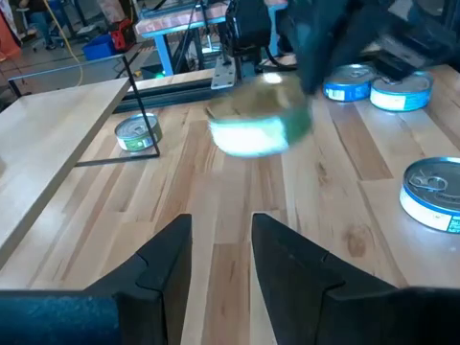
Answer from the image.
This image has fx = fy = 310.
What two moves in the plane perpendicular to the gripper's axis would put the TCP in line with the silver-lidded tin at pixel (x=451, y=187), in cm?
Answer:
right 24.8; down 6.3
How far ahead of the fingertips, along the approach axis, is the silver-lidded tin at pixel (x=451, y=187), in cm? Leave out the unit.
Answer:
19.5
